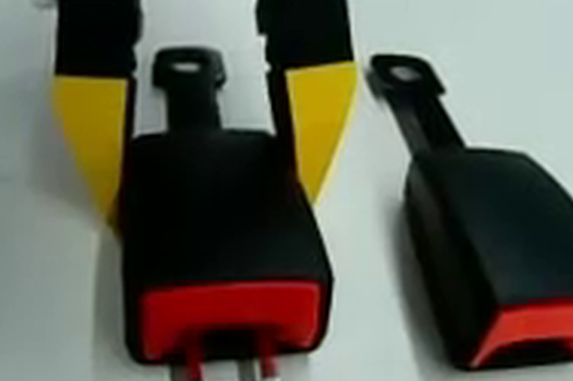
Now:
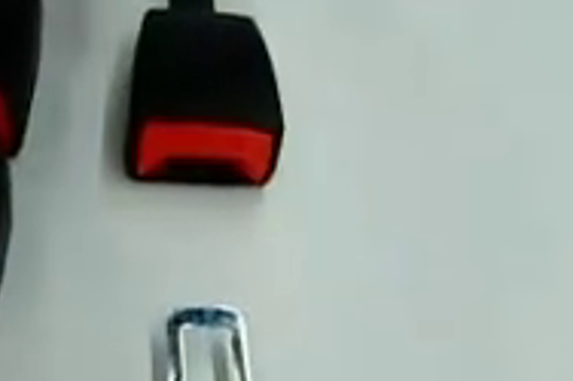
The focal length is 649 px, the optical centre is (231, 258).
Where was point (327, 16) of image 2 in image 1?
[557, 138]
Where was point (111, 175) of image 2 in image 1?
[425, 369]
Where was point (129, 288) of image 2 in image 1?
out of view
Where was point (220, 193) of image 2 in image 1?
[546, 375]
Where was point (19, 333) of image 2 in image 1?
out of view
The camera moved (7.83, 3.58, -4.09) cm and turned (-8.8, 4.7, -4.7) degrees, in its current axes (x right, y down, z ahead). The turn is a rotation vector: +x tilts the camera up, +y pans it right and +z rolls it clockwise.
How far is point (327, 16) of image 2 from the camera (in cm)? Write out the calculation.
Match in image 1: (557, 138)
Lens distortion: too large to triangulate
Estimated depth ~ 29.0 cm
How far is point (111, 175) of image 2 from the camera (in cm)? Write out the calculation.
Match in image 1: (425, 369)
Lens distortion: too large to triangulate
Estimated depth ~ 21.8 cm
